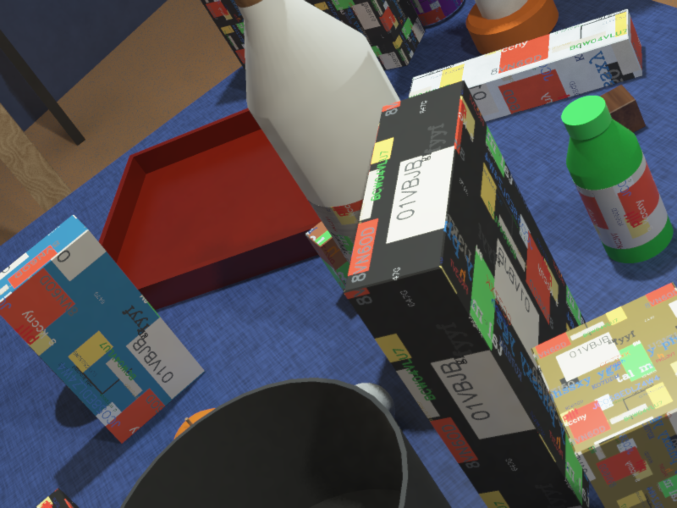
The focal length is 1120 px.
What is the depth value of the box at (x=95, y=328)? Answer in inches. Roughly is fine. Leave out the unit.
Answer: 34
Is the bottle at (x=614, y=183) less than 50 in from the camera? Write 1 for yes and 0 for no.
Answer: 1
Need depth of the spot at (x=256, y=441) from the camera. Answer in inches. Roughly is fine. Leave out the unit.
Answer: 29
